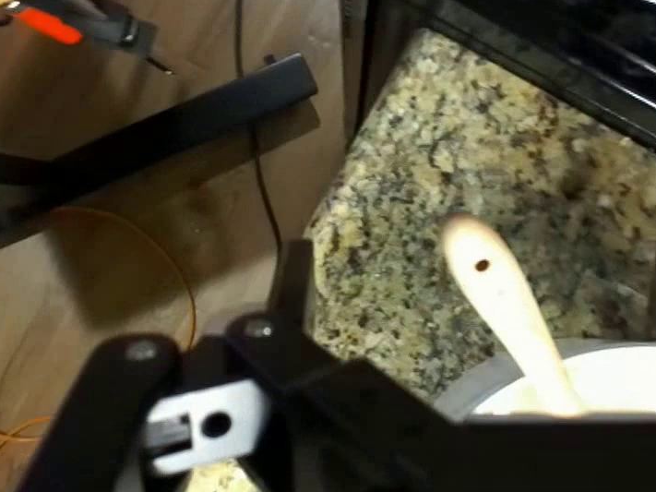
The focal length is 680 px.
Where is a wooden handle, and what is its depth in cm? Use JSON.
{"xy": [484, 268], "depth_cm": 24.1}
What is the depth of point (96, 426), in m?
0.092
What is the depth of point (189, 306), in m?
1.270
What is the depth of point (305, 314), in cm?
13.2
